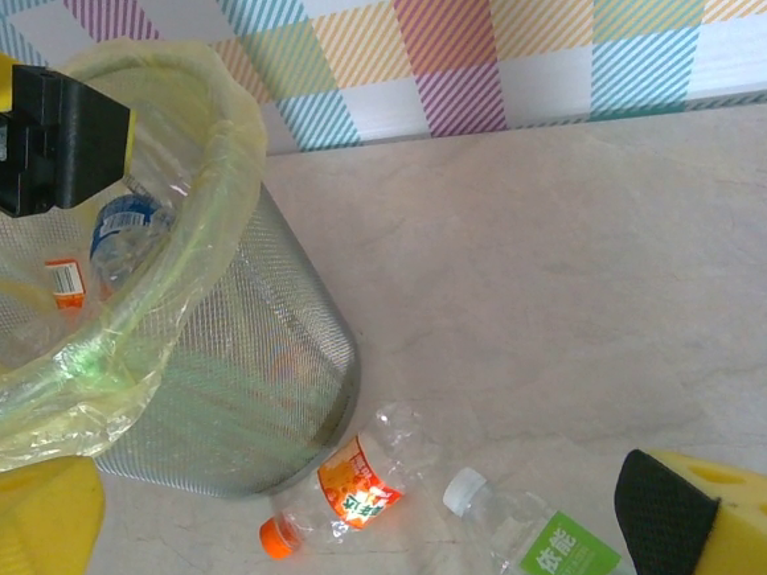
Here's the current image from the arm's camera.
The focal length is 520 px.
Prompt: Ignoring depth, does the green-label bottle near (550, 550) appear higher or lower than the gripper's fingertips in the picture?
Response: lower

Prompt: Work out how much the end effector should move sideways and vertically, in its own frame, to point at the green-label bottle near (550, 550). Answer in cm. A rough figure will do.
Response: 12 cm right, 21 cm down

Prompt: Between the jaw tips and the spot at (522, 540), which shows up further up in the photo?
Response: the jaw tips

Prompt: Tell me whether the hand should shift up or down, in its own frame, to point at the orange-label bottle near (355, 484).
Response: down

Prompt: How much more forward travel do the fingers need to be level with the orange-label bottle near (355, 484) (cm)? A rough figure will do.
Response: 20 cm

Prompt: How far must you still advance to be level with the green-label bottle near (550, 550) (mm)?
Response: 140 mm

